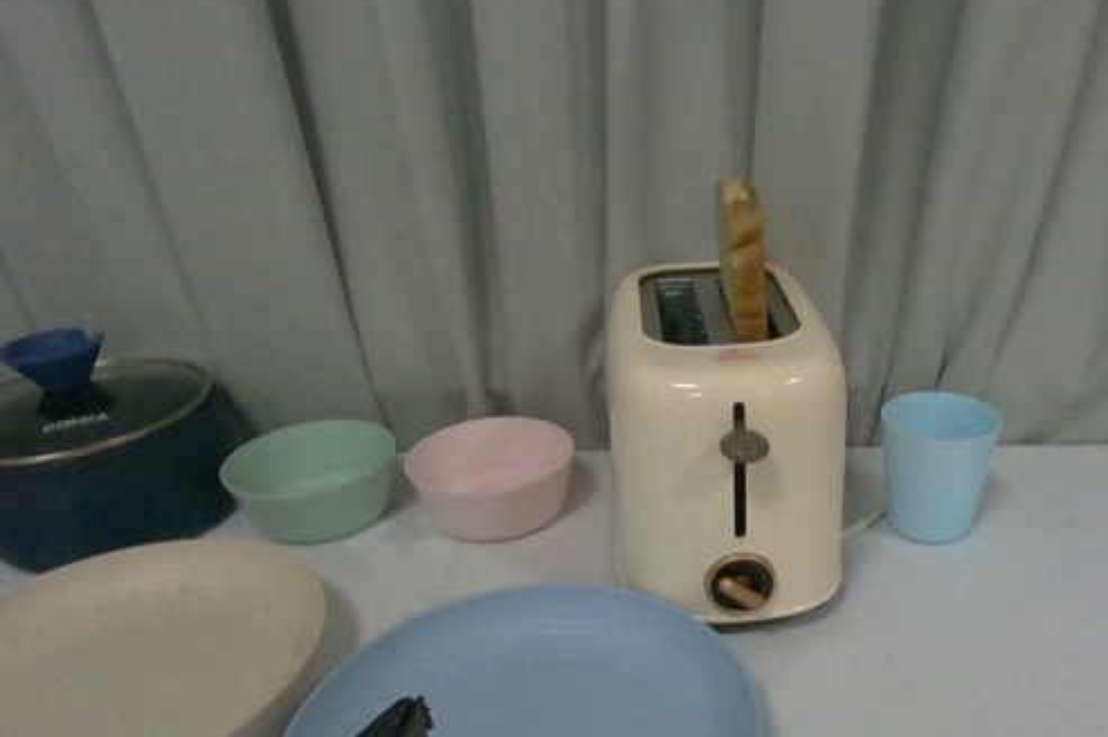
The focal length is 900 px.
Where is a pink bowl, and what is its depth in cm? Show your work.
Position in the image: (500, 502)
Endpoints: (410, 478), (567, 478)
Size in the image = 567 - 410 = 157 px
True size ≈ 11.2 cm
Depth = focal length * true size / size in the image = 900 * 11.2 / 157 = 64.2 cm
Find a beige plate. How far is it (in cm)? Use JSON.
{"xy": [131, 666], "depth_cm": 50.4}
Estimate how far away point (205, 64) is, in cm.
54.4
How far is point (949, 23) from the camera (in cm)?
53.7
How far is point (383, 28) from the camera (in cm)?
52.5
